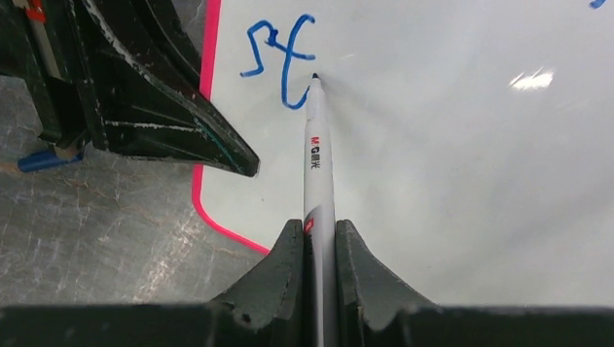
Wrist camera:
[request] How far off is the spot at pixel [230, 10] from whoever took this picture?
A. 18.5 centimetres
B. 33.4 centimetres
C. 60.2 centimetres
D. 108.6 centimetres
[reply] A. 18.5 centimetres
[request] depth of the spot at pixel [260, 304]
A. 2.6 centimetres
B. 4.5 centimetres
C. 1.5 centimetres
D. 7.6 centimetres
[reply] D. 7.6 centimetres
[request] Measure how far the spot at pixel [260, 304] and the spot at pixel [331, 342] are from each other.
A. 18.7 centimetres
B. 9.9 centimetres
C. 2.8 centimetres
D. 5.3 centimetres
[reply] C. 2.8 centimetres
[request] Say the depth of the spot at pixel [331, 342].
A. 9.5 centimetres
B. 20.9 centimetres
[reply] A. 9.5 centimetres
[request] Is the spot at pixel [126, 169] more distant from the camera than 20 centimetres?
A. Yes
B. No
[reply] A. Yes
